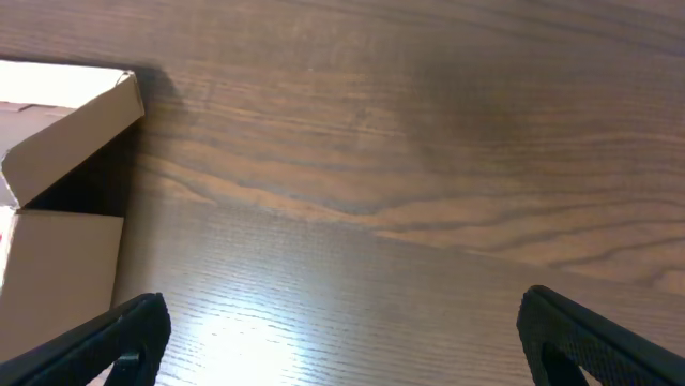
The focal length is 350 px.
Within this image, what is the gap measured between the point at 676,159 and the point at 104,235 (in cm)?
47.3

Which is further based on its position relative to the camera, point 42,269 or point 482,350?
point 482,350

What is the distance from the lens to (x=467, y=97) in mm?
297

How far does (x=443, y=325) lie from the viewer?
28.0cm

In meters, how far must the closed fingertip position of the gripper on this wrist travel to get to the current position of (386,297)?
0.203

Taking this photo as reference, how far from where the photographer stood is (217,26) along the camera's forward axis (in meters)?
0.324

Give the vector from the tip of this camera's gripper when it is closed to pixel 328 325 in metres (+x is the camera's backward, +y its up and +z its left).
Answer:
(-0.194, -0.077, 0.009)

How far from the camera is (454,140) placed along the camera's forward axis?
29.4 centimetres

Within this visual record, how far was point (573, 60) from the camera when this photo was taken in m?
0.291

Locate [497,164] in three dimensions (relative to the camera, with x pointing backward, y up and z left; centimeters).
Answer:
(-28.9, 2.2, -13.2)

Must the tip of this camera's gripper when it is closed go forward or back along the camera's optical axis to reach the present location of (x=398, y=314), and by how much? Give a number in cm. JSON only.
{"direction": "forward", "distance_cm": 19.0}

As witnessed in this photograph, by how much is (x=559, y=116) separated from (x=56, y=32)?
0.475 metres

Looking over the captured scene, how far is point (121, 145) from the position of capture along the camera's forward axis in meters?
0.321

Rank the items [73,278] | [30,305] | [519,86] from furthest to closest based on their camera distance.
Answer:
[519,86], [73,278], [30,305]

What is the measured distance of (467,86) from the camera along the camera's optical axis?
0.297 metres

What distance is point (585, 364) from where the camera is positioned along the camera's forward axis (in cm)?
7.0

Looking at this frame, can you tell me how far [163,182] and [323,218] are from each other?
0.151m

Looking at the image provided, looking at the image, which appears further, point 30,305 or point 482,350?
point 482,350

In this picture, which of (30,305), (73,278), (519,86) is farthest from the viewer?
(519,86)

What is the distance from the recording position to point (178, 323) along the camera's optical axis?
0.986 feet

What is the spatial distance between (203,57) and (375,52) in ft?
0.521

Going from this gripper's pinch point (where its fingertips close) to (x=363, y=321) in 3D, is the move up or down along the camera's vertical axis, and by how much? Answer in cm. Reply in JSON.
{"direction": "down", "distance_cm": 7.2}

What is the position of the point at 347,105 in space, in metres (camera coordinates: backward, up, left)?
(-0.305, 0.075, -0.007)

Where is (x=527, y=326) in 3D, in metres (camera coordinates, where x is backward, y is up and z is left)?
(-0.091, -0.036, -0.050)

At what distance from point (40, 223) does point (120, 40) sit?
19.6cm

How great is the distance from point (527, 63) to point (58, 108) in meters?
0.427

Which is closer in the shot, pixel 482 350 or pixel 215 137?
pixel 482 350
